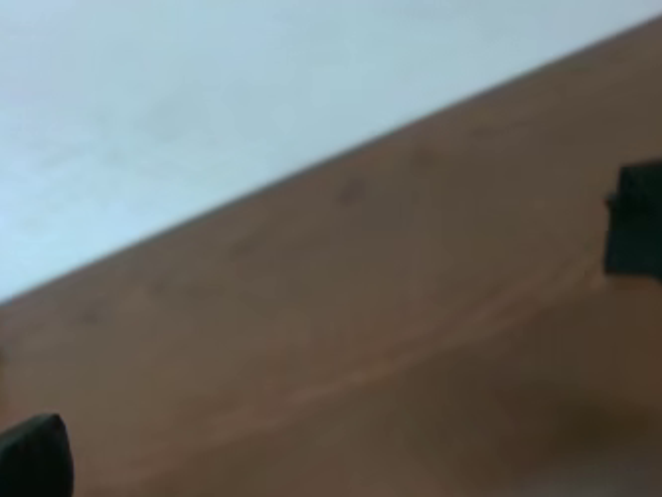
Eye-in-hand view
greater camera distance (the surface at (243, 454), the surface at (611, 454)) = the surface at (243, 454)
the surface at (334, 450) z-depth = 50 cm
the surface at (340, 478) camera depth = 48 cm
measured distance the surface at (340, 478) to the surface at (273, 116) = 43 cm
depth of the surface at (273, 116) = 76 cm
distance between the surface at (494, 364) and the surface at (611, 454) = 11 cm
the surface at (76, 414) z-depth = 65 cm
